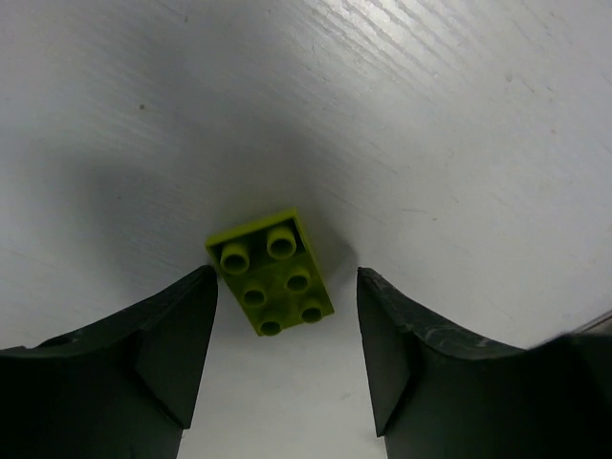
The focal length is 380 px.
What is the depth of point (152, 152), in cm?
12.2
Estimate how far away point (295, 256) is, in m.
0.13
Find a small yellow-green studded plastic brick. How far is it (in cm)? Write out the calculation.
Position in the image: (264, 257)
Edges: (232, 290), (314, 260)
Span in the image = √((314 - 232)² + (290 - 260)²) = 87 px
True span ≈ 3.1 cm
Depth = focal length × true span / span in the image = 380 × 3.1 / 87 = 13.5 cm
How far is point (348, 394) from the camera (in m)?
0.20
